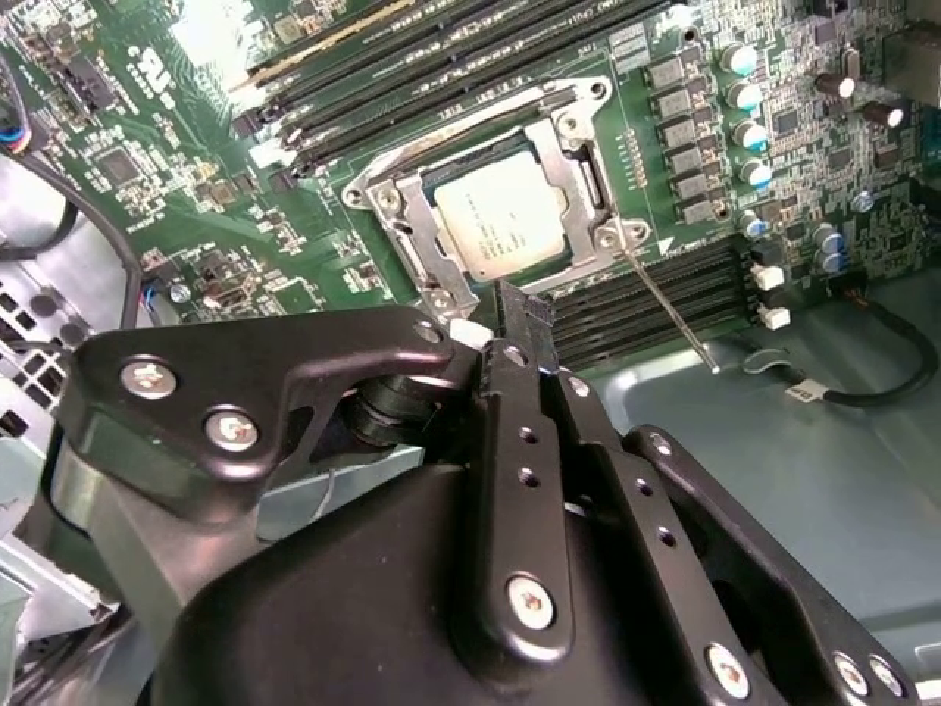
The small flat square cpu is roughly 1.6 inches across.
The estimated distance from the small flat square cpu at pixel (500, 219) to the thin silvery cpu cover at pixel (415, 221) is 1.2 inches.
